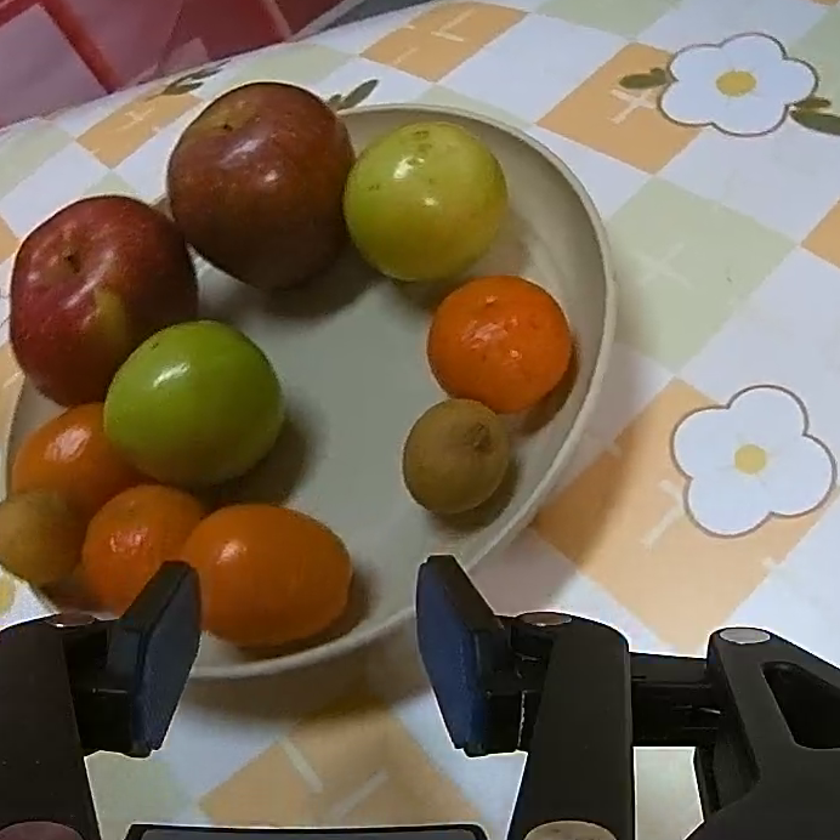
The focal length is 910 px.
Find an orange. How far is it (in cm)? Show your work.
Position in the image: (499, 331)
Edges: (432, 317), (568, 366)
Size in the image = √((568 - 432)² + (366 - 317)²) = 145 px
Physical size ≈ 3.7 cm
Depth = focal length × physical size / size in the image = 910 × 3.7 / 145 = 23.2 cm
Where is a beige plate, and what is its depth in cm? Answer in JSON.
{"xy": [344, 342], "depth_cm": 27.8}
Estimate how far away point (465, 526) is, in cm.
22.2
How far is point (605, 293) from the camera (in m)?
0.217
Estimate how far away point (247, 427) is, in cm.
24.0
